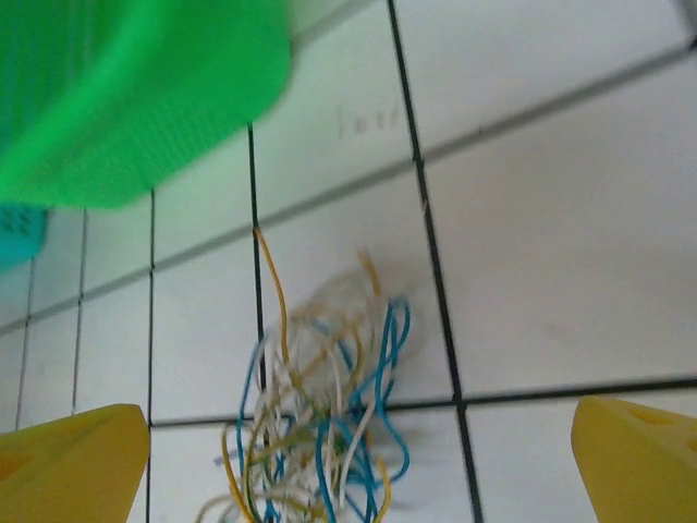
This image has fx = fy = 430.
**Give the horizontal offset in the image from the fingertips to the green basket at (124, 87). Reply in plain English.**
The left/right gap between the gripper fingers and the green basket at (124, 87) measures 8.9 cm left.

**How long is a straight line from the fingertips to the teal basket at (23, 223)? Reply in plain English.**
From the fingertips, the distance to the teal basket at (23, 223) comes to 41.8 cm.

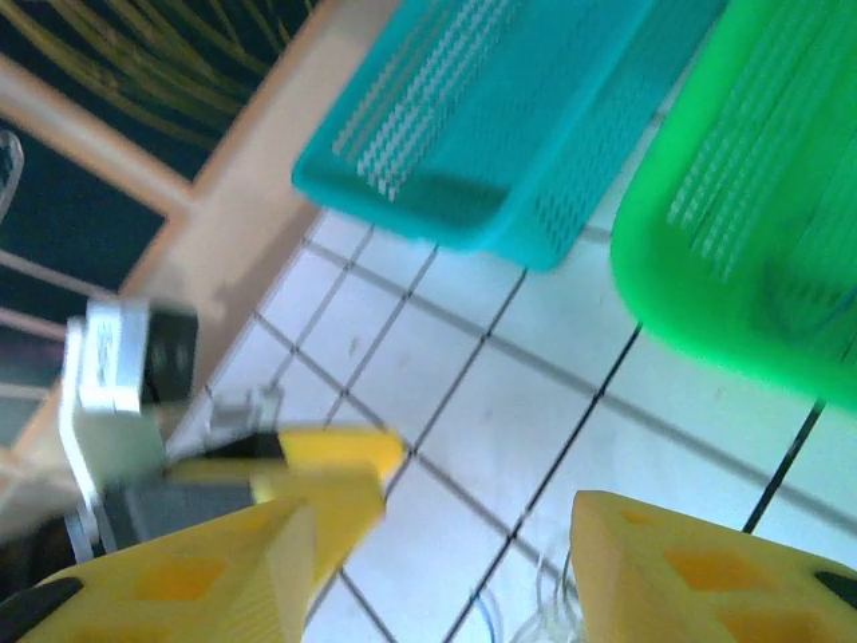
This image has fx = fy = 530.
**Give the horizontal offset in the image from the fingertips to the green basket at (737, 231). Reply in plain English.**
The left/right gap between the gripper fingers and the green basket at (737, 231) measures 16.3 cm right.

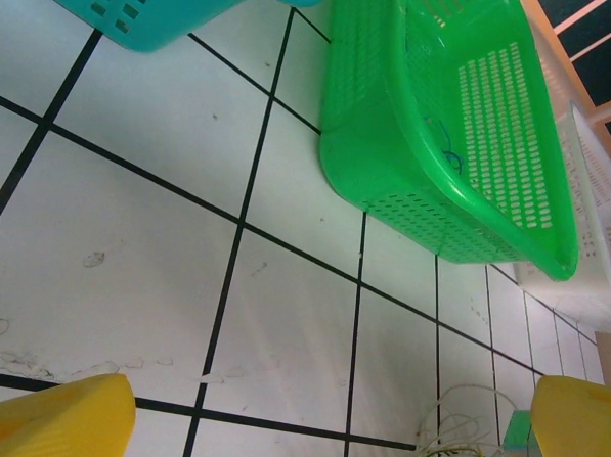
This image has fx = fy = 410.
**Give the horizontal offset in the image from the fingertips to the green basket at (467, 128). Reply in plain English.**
The left/right gap between the gripper fingers and the green basket at (467, 128) measures 15.6 cm right.

